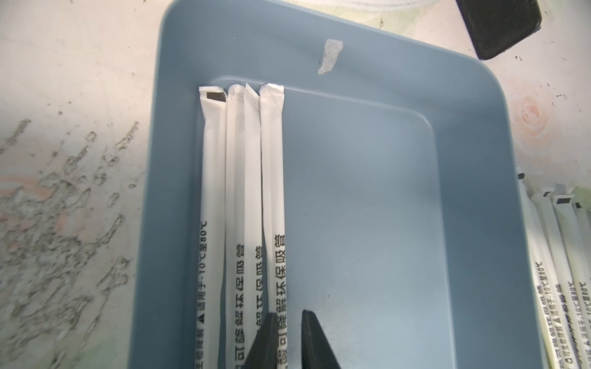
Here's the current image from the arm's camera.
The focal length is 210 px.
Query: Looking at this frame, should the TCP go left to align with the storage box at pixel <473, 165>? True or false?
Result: False.
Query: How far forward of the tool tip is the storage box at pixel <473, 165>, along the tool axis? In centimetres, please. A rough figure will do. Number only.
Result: 7
